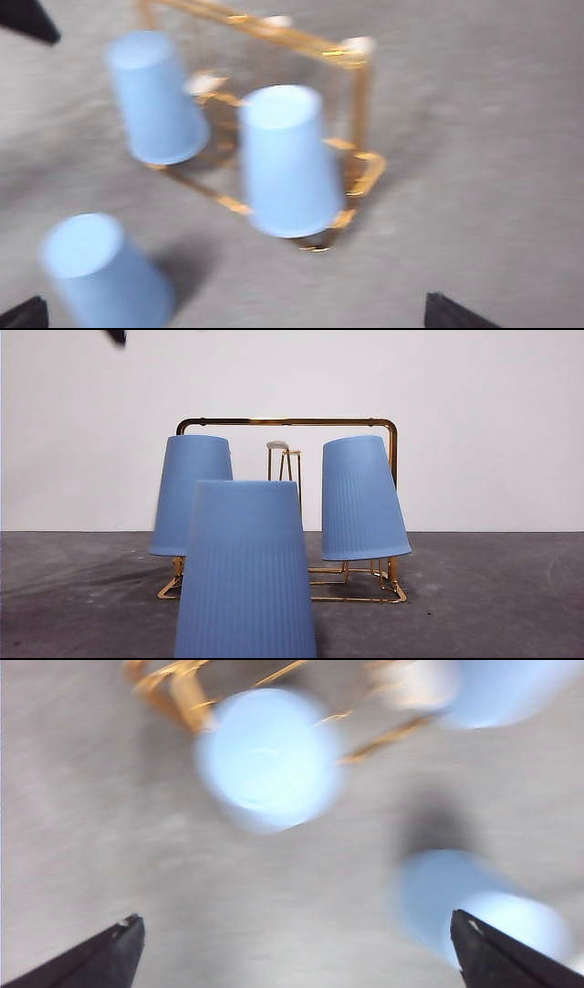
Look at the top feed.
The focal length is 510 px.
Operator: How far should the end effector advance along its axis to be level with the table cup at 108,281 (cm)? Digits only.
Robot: 22.4
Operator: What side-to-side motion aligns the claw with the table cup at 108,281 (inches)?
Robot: left by 3.7
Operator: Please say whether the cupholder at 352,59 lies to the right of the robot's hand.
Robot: yes
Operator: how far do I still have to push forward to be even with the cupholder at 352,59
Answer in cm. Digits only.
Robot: 27.9
